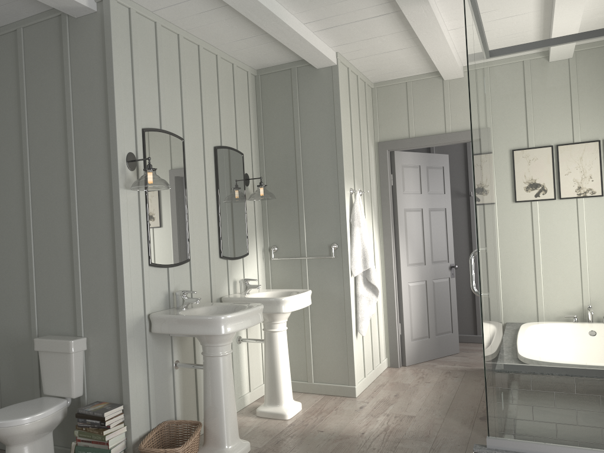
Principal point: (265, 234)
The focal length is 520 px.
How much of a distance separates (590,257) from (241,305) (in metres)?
2.02

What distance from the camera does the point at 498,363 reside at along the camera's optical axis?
2.00 m

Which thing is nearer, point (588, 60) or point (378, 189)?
point (588, 60)

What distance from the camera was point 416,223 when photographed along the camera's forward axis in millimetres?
5208

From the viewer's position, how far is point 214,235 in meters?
3.84

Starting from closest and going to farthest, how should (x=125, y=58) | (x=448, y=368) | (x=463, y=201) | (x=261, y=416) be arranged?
(x=125, y=58) < (x=261, y=416) < (x=448, y=368) < (x=463, y=201)

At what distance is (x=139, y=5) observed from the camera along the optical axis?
3.19m

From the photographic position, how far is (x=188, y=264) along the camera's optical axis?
353 cm

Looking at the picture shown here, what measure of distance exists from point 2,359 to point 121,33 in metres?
2.24

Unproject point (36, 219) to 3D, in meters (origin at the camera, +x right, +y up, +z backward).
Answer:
(-1.45, 0.10, -3.30)

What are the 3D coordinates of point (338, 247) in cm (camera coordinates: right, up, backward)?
(60, -10, -423)

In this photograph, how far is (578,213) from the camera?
1.87 metres

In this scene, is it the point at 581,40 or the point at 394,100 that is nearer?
the point at 581,40

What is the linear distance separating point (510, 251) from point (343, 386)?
2545mm

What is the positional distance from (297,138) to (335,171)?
44cm

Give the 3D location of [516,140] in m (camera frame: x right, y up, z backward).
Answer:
(0.95, 0.36, -1.96)

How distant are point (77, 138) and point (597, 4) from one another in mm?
2641

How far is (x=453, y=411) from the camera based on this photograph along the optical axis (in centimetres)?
376

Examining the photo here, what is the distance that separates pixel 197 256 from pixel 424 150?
366 cm

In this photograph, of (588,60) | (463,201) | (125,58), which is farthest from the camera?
(463,201)

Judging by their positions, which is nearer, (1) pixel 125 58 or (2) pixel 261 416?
(1) pixel 125 58

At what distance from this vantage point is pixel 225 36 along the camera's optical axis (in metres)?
3.76

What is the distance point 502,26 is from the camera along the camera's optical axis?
198cm
